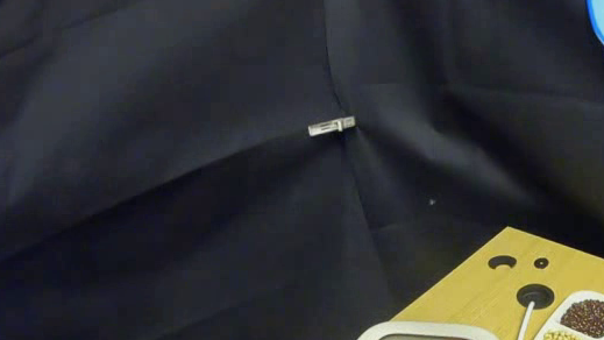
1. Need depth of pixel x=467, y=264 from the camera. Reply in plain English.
About 0.55 m.
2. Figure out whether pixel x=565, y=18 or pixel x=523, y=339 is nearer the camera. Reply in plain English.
Pixel x=523, y=339 is nearer the lens.
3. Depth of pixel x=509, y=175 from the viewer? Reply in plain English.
About 0.61 m.
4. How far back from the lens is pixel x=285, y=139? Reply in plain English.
It's roughly 0.77 m from the lens.
